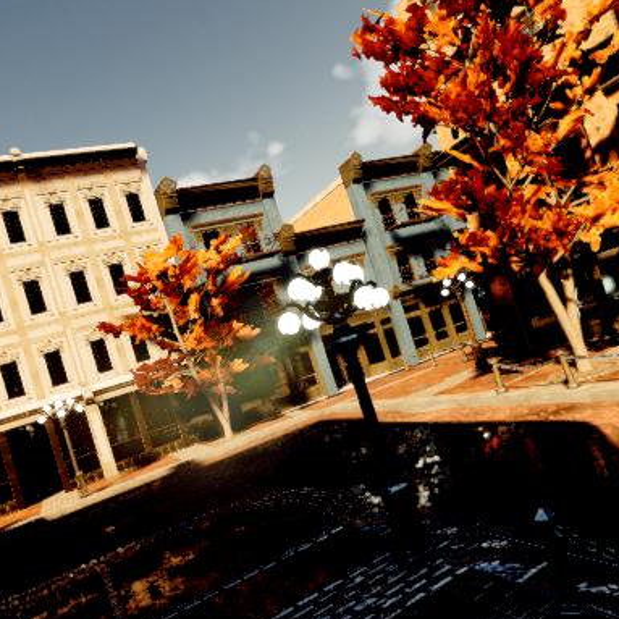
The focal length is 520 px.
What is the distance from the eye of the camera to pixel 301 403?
78.9ft

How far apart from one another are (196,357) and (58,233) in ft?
25.8

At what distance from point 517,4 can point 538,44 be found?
3.62ft

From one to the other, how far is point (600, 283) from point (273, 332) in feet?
42.9

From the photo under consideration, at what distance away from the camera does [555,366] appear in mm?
15023

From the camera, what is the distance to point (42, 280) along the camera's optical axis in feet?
67.7

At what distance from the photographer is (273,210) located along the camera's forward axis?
83.2ft

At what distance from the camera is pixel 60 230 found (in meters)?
21.4

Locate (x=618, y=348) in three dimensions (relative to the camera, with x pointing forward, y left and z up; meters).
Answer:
(14.68, -8.43, -1.10)

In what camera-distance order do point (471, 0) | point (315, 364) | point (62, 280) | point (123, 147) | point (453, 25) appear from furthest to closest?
point (315, 364), point (123, 147), point (62, 280), point (453, 25), point (471, 0)

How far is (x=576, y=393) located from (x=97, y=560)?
1013 cm

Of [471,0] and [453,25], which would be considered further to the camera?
[453,25]

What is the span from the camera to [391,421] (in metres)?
14.9

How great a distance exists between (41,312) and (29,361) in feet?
6.66

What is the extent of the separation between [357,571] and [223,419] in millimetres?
15211

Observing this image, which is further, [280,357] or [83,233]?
[280,357]

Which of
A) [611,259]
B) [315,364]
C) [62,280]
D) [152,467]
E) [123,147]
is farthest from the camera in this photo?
[315,364]

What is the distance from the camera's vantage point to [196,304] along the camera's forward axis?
63.2 ft

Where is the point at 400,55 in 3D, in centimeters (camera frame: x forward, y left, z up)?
(1343, -222, 634)

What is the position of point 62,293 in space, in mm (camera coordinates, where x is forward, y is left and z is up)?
(20863, 10259, 639)

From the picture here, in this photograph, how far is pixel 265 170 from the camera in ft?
81.6

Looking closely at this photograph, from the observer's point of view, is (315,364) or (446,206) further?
(315,364)

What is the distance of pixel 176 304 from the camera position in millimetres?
20576
